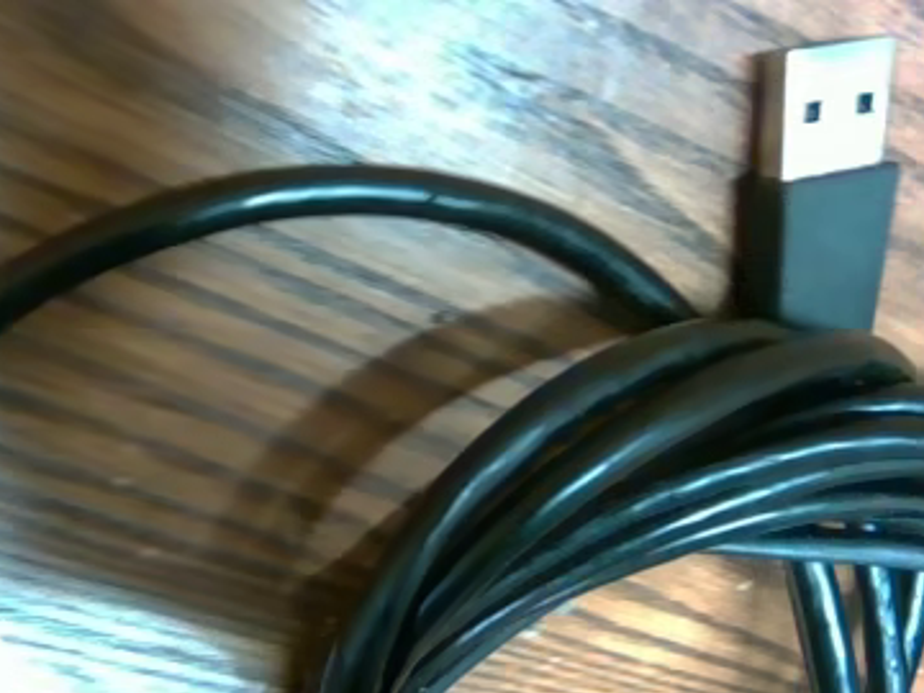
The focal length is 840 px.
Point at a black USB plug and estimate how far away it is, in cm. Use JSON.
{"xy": [817, 188], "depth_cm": 8.9}
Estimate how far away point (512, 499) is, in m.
0.089
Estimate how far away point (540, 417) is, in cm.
8.7
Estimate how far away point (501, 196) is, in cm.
8.7
